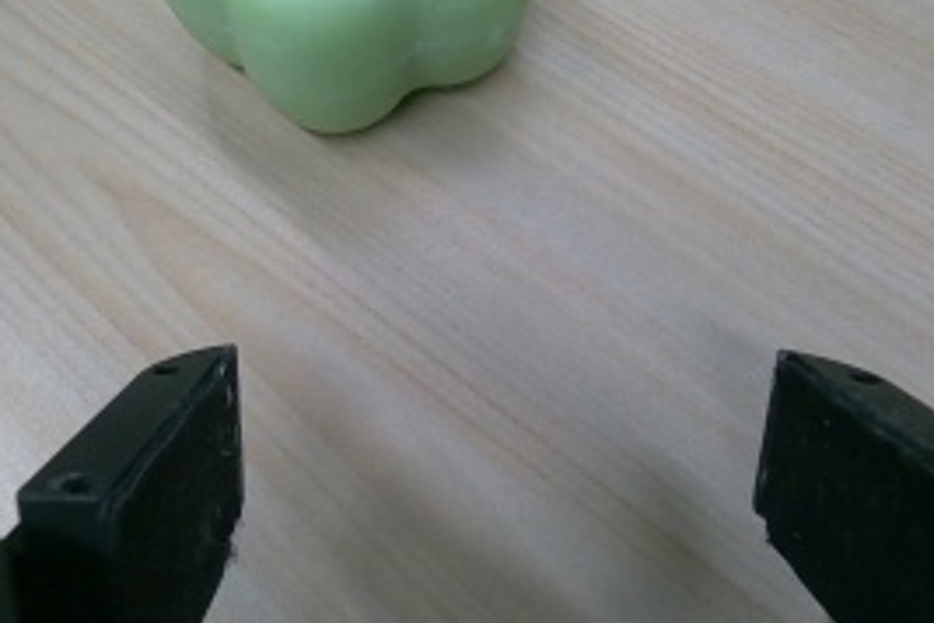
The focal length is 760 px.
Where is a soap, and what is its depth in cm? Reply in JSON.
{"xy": [341, 5], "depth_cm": 11.2}
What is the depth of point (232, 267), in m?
0.14
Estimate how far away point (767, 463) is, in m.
0.09
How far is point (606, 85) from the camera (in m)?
0.14
